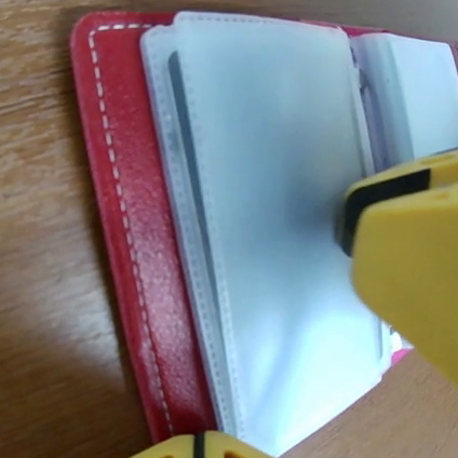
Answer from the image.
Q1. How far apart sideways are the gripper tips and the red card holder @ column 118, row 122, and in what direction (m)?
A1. 0.018 to the left

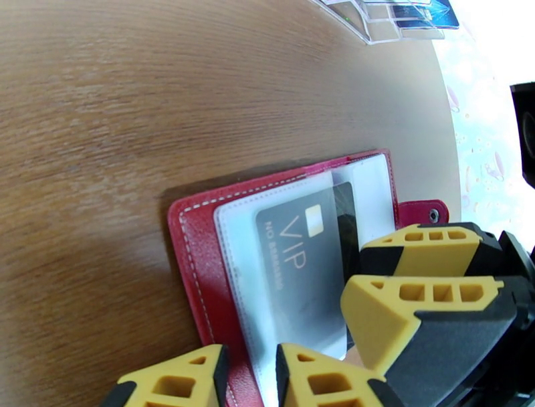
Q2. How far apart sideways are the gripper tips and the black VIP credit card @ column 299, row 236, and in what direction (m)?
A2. 0.015 to the right

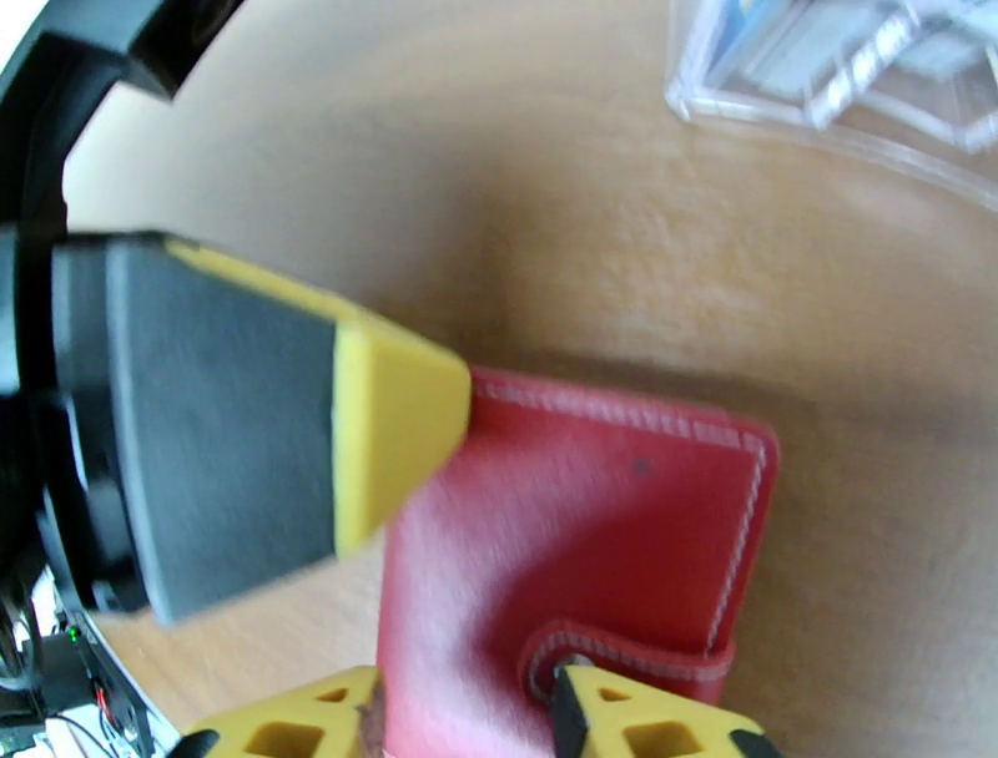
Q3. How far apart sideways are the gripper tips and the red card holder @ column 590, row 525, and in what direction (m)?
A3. 0.016 to the right

